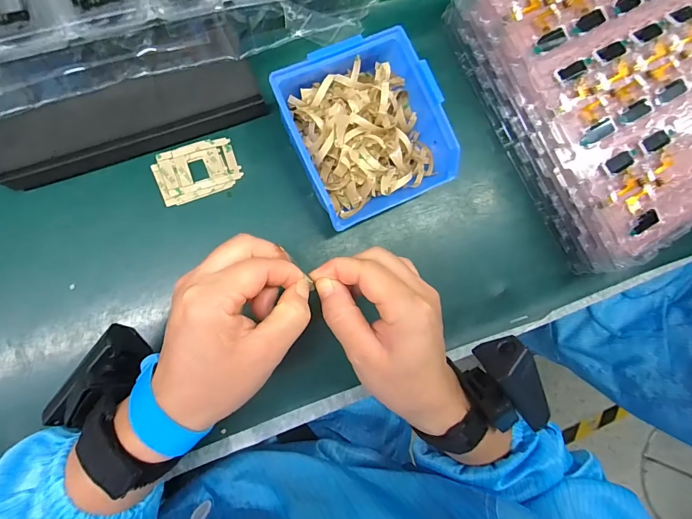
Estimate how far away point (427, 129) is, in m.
0.295
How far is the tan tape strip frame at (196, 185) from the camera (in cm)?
33.6
